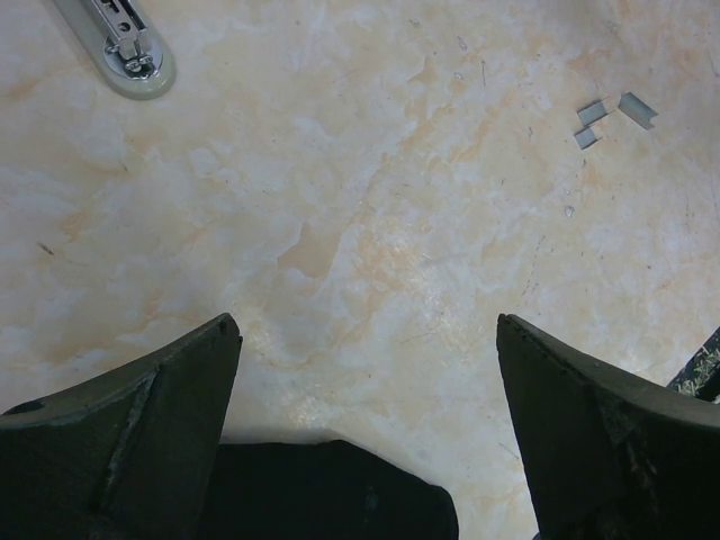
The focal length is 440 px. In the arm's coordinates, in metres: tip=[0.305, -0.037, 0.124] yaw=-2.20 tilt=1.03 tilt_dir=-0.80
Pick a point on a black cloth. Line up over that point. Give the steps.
Black cloth: at (329, 489)
Spot straight below the gripper: (316, 328)
Error right in the picture ≈ 0.006 m
Error up in the picture ≈ -0.087 m
Picture right, in the arm's axes = (cos(yaw), sin(yaw)) = (cos(-2.20), sin(-2.20)) = (-0.589, -0.808)
Picture up, in the arm's axes = (-sin(yaw), cos(yaw)) = (0.808, -0.589)
Move = error right * picture right + error up * picture up = 0.006 * (-0.589, -0.808) + (-0.087) * (0.808, -0.589) = (-0.074, 0.046) m
Goal = tip + move = (0.305, -0.037) + (-0.074, 0.046) = (0.231, 0.009) m
Distance to move = sqrt((-0.074)^2 + 0.046^2) = 0.087 m
Lined up already (within 0.02 m)? 0.087 >= 0.02, so no
